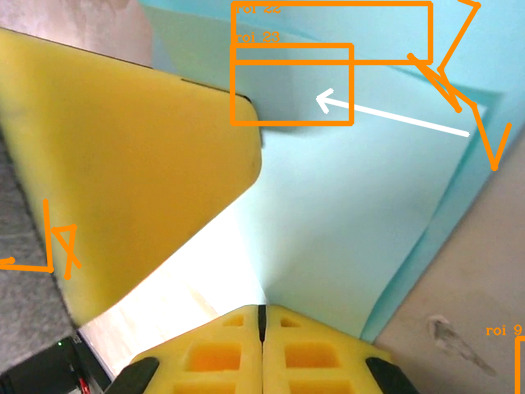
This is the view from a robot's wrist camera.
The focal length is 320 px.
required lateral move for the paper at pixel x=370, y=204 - Right.
